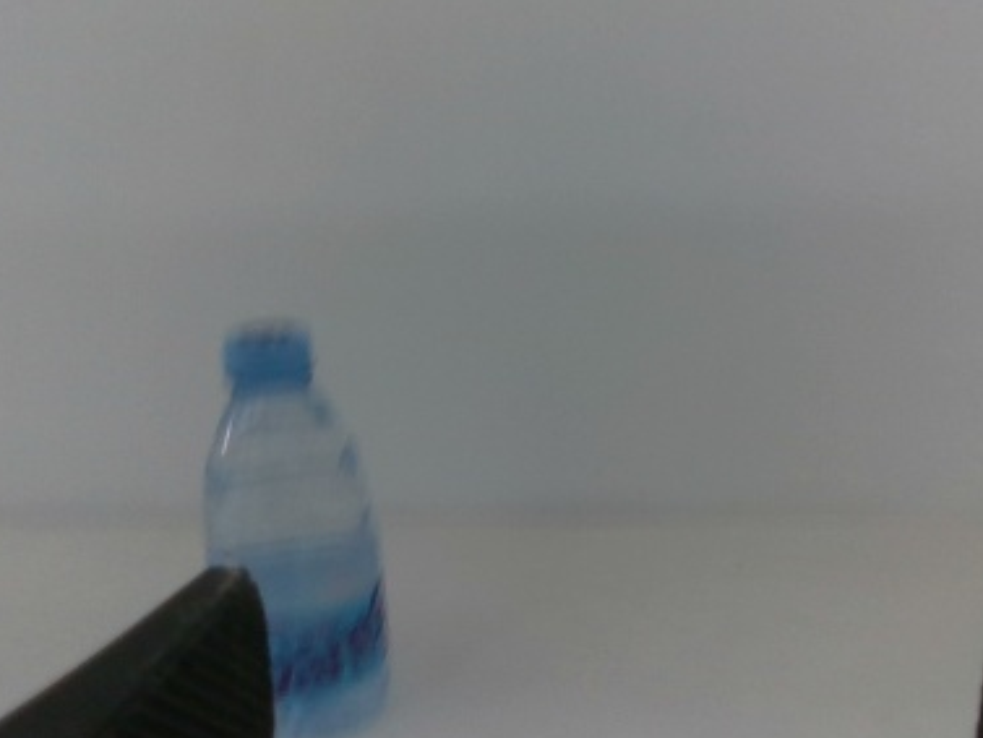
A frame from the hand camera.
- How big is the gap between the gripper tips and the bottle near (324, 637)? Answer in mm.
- 344 millimetres, roughly.
